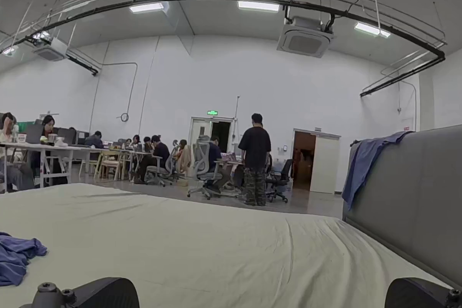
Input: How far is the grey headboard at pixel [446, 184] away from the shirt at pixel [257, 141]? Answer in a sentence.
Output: The distance is about 3.33 metres.
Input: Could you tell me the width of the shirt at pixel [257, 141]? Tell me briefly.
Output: Close to 0.55 metres.
